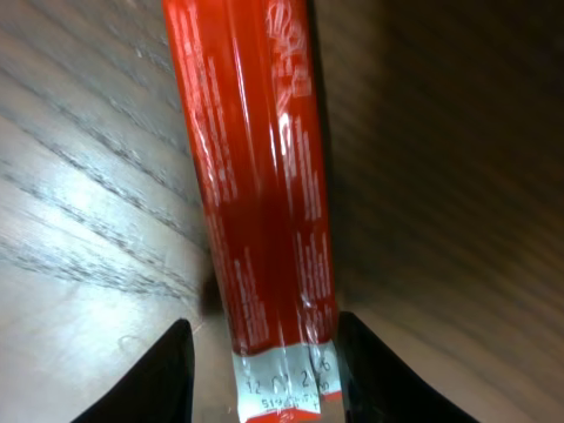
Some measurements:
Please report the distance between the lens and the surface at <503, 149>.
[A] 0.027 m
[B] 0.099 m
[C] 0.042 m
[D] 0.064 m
B
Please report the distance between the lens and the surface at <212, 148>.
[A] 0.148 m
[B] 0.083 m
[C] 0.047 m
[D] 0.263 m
B
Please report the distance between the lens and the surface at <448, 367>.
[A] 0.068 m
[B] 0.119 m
B
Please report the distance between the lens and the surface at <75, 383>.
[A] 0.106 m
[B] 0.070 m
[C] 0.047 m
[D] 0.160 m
A
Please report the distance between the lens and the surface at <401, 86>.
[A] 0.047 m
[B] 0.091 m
B
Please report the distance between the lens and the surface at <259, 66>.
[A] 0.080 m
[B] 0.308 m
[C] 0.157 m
A
